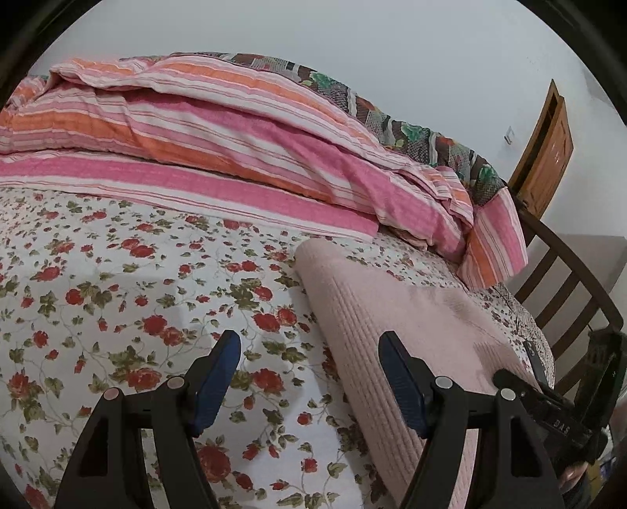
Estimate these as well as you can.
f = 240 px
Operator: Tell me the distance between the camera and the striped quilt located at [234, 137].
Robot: 0.314 m.
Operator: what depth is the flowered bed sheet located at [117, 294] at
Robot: 0.145 m.
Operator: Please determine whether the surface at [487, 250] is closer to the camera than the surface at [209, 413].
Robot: No.
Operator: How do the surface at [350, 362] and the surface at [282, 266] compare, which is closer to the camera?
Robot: The surface at [350, 362].
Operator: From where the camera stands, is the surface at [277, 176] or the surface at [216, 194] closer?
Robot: The surface at [216, 194].
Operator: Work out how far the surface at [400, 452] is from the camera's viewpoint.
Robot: 0.102 m.
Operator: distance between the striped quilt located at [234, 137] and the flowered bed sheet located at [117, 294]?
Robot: 0.283 m.
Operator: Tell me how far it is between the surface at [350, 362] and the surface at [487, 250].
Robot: 0.558 m.
